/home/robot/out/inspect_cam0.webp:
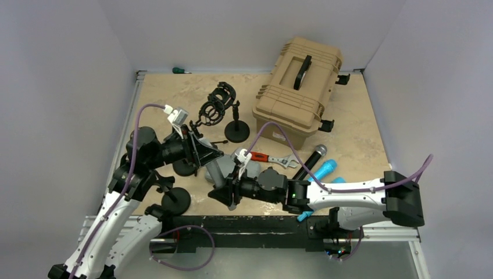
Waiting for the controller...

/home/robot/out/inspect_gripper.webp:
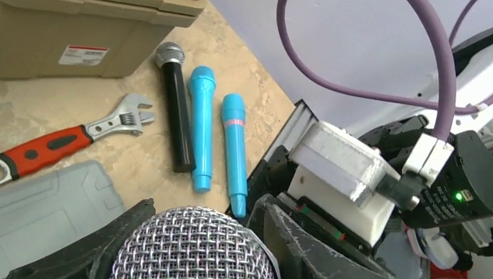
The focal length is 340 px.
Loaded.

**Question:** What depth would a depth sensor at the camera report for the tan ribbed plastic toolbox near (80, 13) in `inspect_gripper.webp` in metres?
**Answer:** approx. 0.328 meters

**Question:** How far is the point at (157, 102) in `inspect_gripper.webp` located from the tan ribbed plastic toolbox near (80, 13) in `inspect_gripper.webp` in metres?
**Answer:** approx. 0.235 meters

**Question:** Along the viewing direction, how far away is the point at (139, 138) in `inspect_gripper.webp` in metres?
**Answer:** approx. 0.498 meters

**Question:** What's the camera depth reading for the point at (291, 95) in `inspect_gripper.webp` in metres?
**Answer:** approx. 0.862 meters

